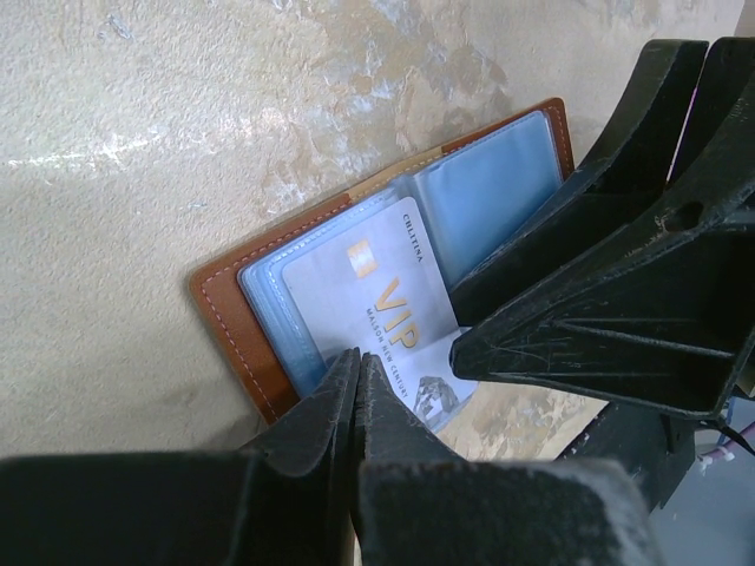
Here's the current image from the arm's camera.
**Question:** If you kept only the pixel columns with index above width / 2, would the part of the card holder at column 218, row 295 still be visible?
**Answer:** no

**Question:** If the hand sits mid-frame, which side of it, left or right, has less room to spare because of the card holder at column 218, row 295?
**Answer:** left

